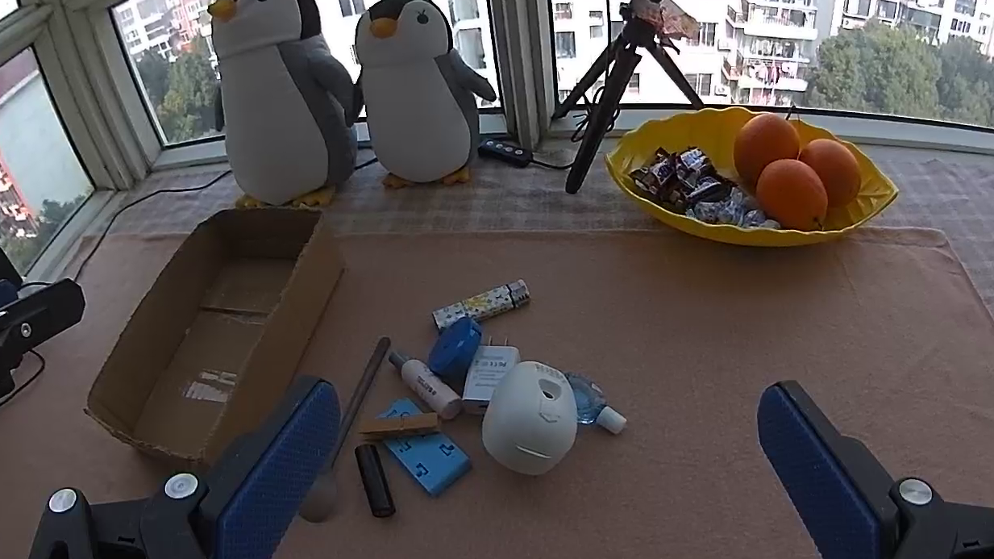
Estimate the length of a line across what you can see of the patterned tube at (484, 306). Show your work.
Physical size ≈ 8.1 cm
Endpoints: (436, 325), (528, 289)
Size in the image = √((528 - 436)² + (325 - 289)²) = 99 px
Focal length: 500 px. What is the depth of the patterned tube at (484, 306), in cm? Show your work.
Distance from the camera = focal length × physical size / size in the image = 500 × 8.1 / 99 = 40.9 cm
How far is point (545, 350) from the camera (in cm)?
37.7
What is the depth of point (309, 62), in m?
0.48
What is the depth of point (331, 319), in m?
0.41
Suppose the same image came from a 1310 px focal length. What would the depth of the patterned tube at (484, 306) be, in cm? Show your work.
Distance from the camera = focal length × physical size / size in the image = 1310 × 8.1 / 99 = 107.2 cm
